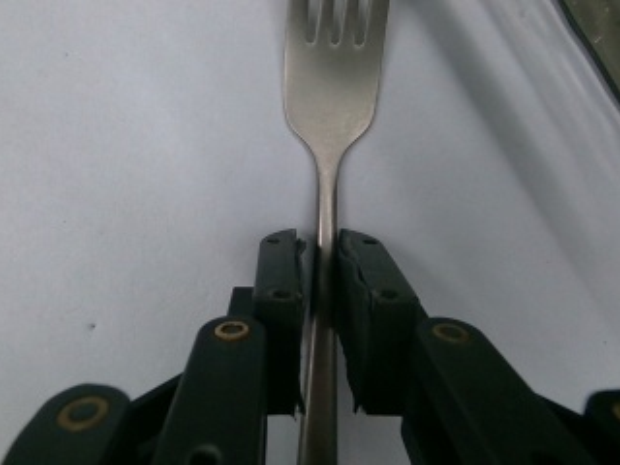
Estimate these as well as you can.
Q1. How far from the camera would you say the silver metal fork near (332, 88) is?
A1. 10.2 cm

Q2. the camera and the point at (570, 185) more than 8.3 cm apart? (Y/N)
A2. Y

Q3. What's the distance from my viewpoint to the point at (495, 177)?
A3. 11.0 cm

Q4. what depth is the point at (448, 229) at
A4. 10.9 cm

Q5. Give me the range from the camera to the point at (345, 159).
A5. 10.5 cm

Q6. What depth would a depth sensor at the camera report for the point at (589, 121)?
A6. 11.1 cm

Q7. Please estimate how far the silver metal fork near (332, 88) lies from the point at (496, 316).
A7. 7.2 cm

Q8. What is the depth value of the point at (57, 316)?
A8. 10.3 cm

